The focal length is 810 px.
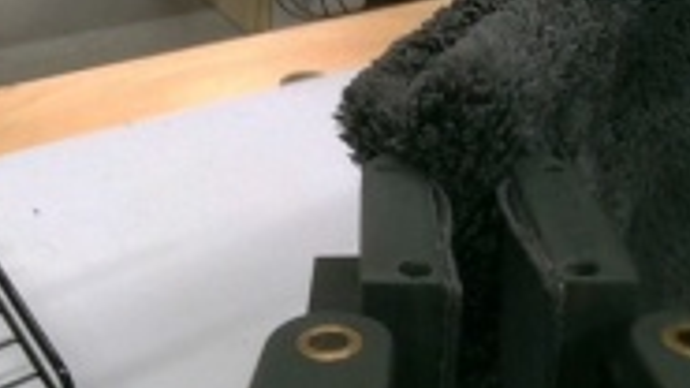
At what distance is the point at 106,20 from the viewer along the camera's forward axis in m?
1.77

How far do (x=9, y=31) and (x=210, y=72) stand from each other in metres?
1.29

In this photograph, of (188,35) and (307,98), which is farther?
(188,35)

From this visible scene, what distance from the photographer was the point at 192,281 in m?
0.38

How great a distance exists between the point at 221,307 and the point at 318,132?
0.514 ft

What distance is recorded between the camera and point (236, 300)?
0.38 m

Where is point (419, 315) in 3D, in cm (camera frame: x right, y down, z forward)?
(0.7, 1.1, 7.7)

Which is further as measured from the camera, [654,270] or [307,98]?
[307,98]

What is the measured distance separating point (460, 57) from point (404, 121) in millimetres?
11

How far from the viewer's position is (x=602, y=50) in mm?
132

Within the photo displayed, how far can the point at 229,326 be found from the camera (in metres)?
0.36

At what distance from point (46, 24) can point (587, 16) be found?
1.76 m

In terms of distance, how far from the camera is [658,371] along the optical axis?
0.07m

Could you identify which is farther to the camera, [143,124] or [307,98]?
[307,98]

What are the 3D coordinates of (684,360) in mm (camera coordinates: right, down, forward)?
(28, 14, 66)

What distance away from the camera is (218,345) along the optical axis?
353mm

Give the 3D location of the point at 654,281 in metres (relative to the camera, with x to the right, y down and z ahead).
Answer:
(0.063, 0.018, 0.161)

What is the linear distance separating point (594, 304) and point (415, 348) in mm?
17

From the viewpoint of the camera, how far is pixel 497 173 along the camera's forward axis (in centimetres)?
10.0

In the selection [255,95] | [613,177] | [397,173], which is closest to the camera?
[397,173]

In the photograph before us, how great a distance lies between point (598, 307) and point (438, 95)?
0.04m

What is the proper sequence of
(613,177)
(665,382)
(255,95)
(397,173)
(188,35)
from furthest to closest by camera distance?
(188,35)
(255,95)
(613,177)
(397,173)
(665,382)

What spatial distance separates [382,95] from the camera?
103 millimetres
